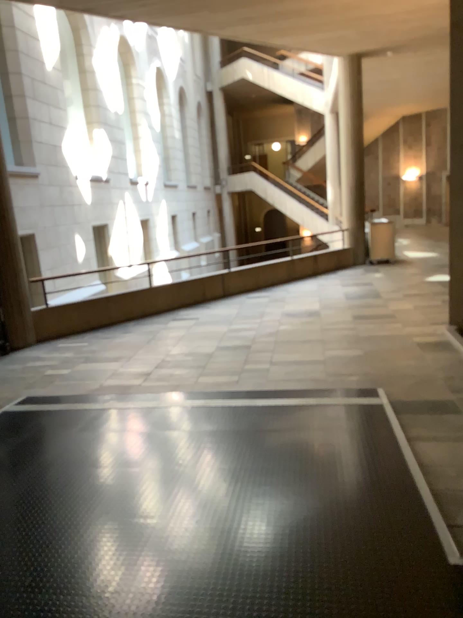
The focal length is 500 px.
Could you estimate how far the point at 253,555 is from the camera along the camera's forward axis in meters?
2.39

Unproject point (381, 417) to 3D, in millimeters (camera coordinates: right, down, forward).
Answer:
(1201, 920, 4016)

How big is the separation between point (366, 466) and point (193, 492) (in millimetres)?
1111

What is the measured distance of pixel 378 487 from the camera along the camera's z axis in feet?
9.60

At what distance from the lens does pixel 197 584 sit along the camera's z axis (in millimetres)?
2221

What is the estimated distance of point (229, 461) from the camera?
335 cm

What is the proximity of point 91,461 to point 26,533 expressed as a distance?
2.71 feet

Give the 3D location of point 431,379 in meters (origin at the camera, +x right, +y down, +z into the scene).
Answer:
(1.93, 0.74, 4.83)

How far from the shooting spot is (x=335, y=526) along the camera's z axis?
257 cm

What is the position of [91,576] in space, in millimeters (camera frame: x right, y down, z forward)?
(-633, 1252, 2297)

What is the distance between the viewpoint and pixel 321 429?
3.81 metres

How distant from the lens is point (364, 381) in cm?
484

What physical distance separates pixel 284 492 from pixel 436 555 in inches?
34.6

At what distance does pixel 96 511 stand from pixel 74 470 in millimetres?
616

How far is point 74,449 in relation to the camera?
12.1 feet

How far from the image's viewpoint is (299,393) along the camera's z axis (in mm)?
4605
